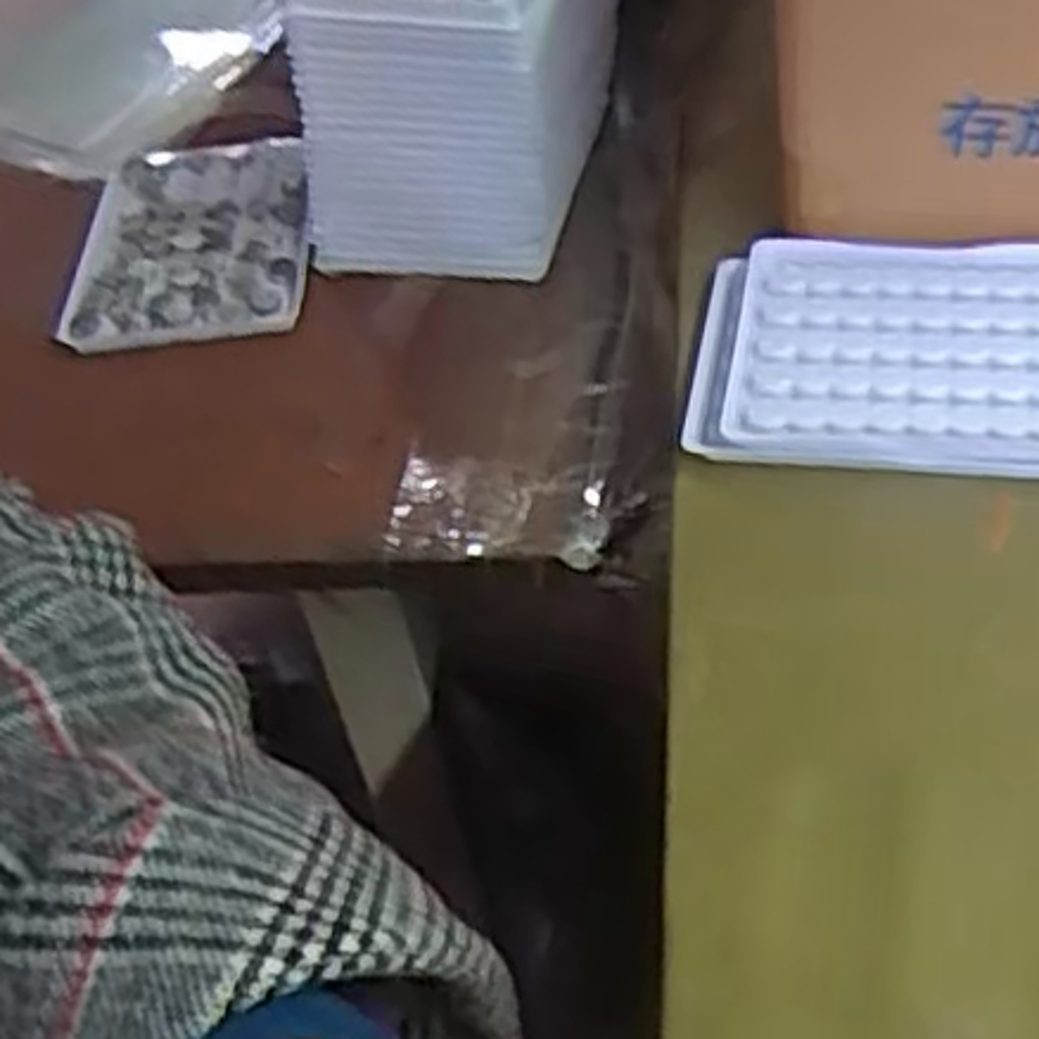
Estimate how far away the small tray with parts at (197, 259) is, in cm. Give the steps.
Edge pixels: (76, 266), (310, 264)
Physical size ~ 9.5 cm
Size in the image = sqrt((310 - 76)**2 + (266 - 264)**2) = 234 px
Focal length ~ 1520 px
Depth = focal length * physical size / size in the image = 1520 * 9.5 / 234 = 61.7 cm
